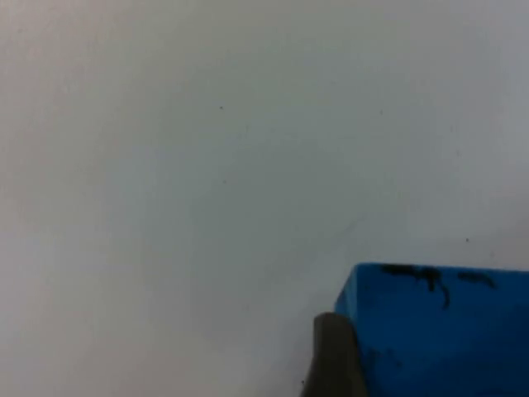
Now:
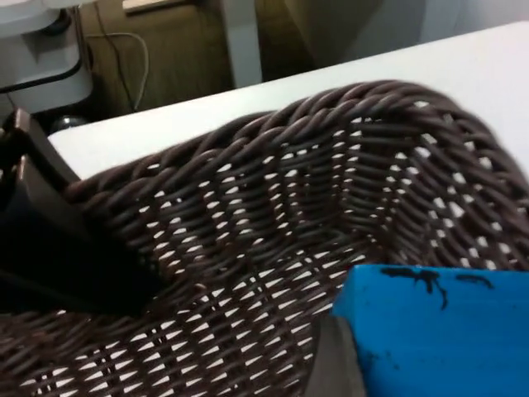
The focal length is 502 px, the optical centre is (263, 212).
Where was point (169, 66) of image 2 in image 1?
out of view
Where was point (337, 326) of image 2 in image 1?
on the gripper
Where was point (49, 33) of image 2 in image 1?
out of view
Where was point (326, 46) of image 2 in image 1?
out of view
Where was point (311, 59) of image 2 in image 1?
out of view
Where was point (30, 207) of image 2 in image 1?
out of view
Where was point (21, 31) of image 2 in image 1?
out of view
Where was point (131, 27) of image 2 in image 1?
out of view
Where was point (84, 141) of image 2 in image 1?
out of view
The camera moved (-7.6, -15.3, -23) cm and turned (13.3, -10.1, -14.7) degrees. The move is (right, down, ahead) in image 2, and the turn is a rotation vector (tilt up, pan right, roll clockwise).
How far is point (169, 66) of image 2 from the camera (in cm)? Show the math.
Same point in image 1: out of view, so can't triangulate
Estimated depth ≈ 183.8 cm
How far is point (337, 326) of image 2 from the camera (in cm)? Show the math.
Same point in image 1: it moves with the camera, so can't triangulate
Estimated depth ≈ 10.6 cm
